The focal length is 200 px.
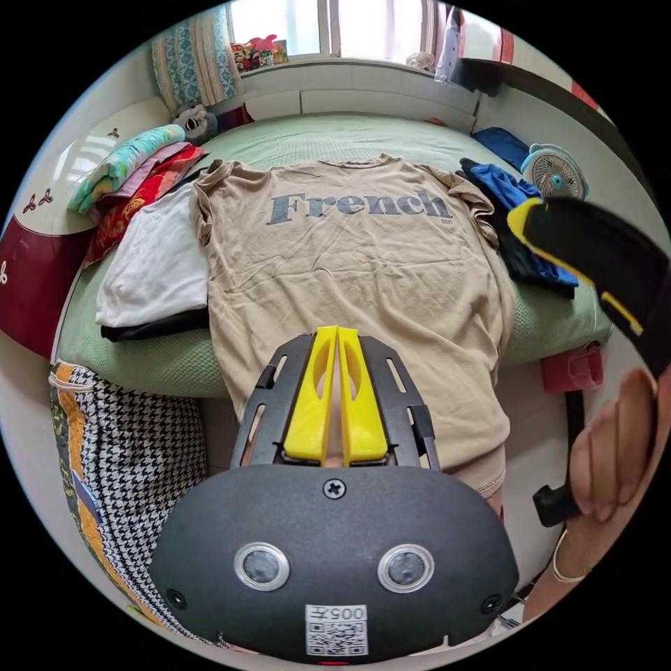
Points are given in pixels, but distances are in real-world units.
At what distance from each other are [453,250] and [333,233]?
219 millimetres

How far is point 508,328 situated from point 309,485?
35.7 cm

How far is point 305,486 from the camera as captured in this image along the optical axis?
0.152 ft

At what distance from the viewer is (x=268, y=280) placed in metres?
0.285

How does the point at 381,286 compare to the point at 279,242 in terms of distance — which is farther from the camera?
the point at 279,242

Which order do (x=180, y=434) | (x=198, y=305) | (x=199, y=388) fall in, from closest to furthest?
(x=198, y=305) → (x=199, y=388) → (x=180, y=434)

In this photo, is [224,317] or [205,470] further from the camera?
[205,470]

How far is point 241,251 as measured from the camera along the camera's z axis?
0.300 m

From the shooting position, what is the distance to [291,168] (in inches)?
14.40

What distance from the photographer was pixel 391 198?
0.346 meters

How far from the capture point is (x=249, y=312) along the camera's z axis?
0.268m

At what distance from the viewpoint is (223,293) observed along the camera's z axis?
0.264 m

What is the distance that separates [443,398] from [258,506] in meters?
0.229

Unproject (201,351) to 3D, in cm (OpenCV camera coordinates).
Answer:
(-21.4, 1.9, 26.4)

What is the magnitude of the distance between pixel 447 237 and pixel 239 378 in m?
0.425

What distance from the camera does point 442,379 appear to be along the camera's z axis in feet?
0.726

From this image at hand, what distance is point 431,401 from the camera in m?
0.211

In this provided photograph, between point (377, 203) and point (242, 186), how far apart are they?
0.948ft

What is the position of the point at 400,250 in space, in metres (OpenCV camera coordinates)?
(0.103, -0.147, 0.297)

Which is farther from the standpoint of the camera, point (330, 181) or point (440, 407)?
point (330, 181)

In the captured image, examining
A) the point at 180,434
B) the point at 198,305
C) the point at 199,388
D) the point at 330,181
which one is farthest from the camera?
the point at 180,434

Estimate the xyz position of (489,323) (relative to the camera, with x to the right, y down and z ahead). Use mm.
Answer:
(237, -24, 252)

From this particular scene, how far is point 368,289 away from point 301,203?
24.5cm
